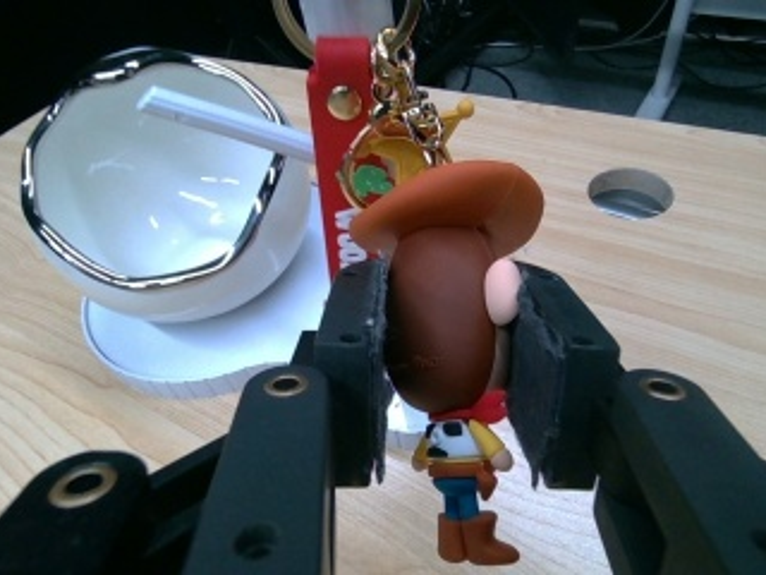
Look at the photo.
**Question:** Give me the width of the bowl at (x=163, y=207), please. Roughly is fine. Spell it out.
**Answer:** thirteen centimetres

